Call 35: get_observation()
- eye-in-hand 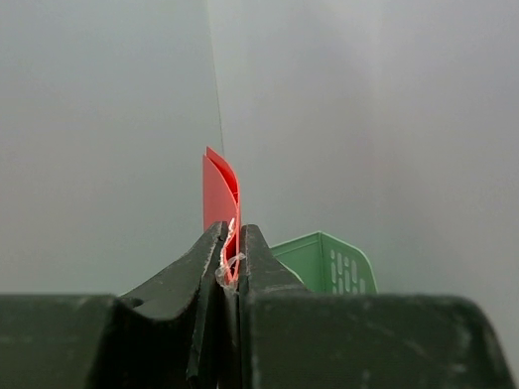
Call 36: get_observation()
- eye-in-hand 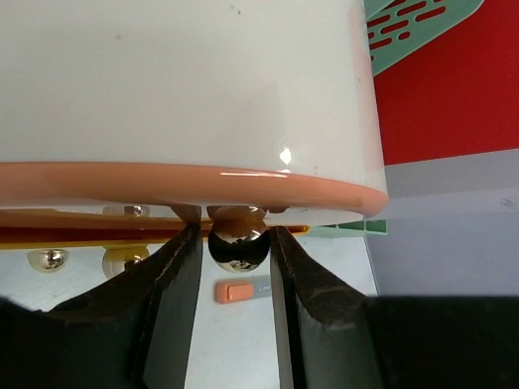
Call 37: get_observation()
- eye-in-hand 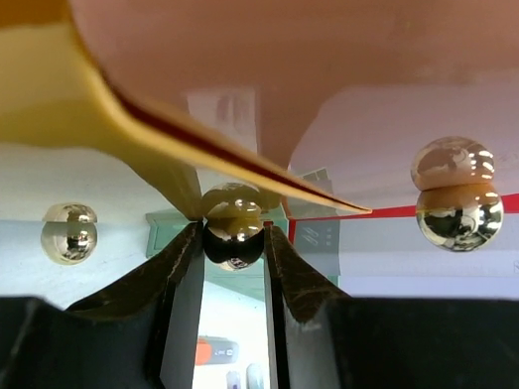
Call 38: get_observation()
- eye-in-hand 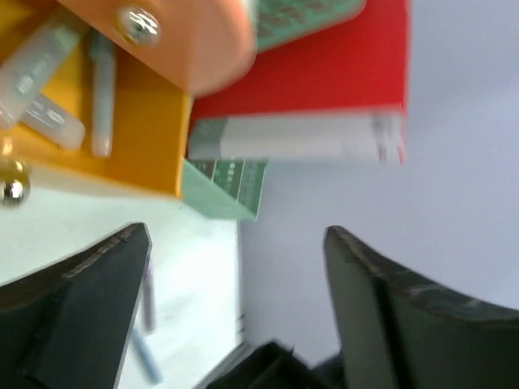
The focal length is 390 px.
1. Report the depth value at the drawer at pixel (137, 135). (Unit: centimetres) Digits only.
29.8
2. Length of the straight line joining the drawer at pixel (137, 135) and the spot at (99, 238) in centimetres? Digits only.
19.4
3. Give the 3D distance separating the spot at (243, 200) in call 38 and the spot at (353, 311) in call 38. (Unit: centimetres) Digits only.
54.5
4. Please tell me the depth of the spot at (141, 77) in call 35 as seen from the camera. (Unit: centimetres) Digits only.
49.4
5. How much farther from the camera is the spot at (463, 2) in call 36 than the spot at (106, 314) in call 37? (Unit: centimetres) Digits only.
26.3
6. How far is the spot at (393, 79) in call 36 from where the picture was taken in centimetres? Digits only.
37.8
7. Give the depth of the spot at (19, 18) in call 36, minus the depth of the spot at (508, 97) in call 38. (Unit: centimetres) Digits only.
-56.2
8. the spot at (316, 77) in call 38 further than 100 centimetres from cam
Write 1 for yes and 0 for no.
0
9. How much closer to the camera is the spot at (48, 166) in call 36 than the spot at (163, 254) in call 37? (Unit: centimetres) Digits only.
2.5
